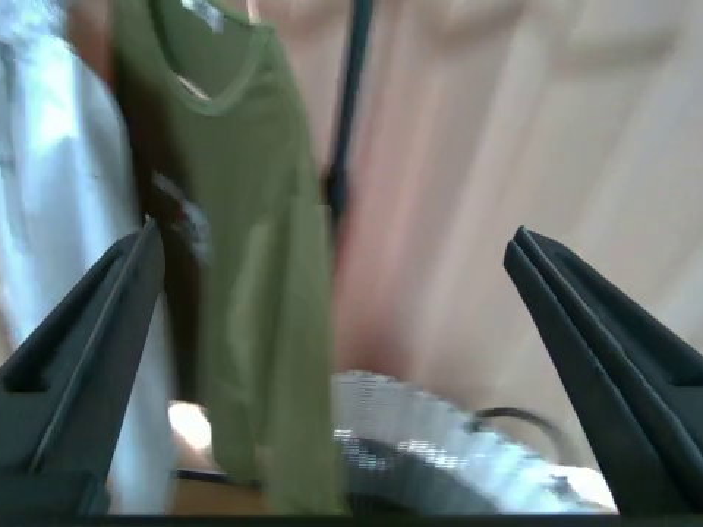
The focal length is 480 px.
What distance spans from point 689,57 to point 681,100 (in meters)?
0.056

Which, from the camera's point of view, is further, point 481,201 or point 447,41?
point 481,201

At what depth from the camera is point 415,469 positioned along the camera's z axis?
0.842 meters

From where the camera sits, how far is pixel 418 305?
2.883 feet

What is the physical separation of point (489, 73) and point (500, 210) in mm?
214

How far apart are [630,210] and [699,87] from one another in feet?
0.613

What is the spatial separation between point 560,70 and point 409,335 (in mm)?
509

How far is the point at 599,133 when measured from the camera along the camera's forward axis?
0.688 meters

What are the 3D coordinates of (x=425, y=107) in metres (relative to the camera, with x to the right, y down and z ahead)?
(0.096, -0.203, 0.639)

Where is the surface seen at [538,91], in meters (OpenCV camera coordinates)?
(0.239, -0.222, 0.643)

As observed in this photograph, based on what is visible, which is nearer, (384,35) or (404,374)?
(384,35)

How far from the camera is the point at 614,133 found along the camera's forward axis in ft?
2.261

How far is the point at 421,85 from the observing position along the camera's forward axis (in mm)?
621

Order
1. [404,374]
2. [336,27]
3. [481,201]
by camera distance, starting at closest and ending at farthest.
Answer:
[336,27] < [481,201] < [404,374]

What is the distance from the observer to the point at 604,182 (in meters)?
0.739

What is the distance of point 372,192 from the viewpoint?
0.715 m

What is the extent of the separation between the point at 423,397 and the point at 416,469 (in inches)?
5.44

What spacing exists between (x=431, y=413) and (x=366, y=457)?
136 mm

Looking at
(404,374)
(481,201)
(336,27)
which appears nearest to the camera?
(336,27)

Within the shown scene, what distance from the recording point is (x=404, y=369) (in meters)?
0.995

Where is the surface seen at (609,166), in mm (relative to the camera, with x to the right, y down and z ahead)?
(367, -139, 721)

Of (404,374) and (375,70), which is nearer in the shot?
(375,70)

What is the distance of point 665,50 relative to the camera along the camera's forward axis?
0.622 meters
